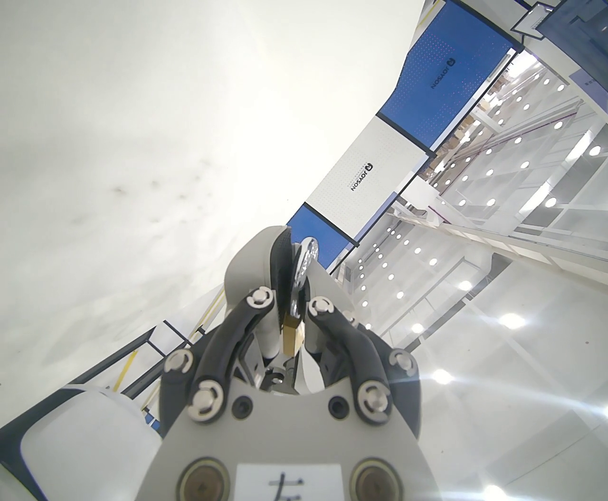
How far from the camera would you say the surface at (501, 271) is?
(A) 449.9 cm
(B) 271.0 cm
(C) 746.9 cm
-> C
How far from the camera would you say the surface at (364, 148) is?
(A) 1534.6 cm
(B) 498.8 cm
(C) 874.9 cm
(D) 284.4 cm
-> D
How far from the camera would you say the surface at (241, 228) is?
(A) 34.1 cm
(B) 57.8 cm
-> A
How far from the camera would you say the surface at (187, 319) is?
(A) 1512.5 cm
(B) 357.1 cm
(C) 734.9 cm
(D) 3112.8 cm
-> B
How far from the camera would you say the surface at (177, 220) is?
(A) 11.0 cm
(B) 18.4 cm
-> B
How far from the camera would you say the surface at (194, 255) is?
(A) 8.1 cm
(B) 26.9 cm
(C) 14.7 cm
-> B
